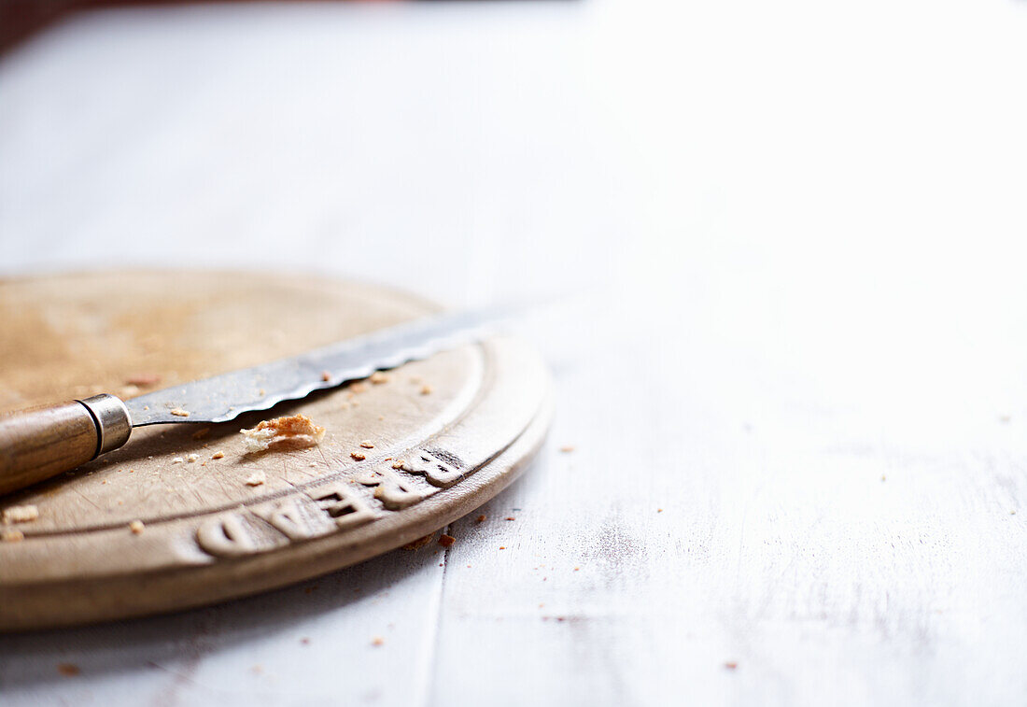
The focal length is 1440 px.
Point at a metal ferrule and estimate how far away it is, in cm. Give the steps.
Pixel: (109, 421)
Edge pixels: (102, 393), (115, 448)
Size in pixels = sqrt((115 - 102)**2 + (448 - 393)**2) = 57 px
Physical size ~ 1.9 cm
Depth = focal length * physical size / size in pixels = 1440 * 1.9 / 57 = 48.0 cm
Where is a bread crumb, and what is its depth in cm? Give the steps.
Pixel: (283, 433)
Edge pixels: (244, 440), (324, 429)
Size in pixels = sqrt((324 - 244)**2 + (440 - 429)**2) = 81 px
Physical size ~ 2.9 cm
Depth = focal length * physical size / size in pixels = 1440 * 2.9 / 81 = 51.6 cm
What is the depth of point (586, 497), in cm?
54.1
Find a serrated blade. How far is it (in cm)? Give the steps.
Pixel: (310, 369)
Edge pixels: (132, 421), (513, 310)
Size in pixels = sqrt((513 - 132)**2 + (421 - 310)**2) = 397 px
Physical size ~ 15.7 cm
Depth = focal length * physical size / size in pixels = 1440 * 15.7 / 397 = 56.9 cm
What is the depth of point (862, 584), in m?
0.48
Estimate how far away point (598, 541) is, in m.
0.51
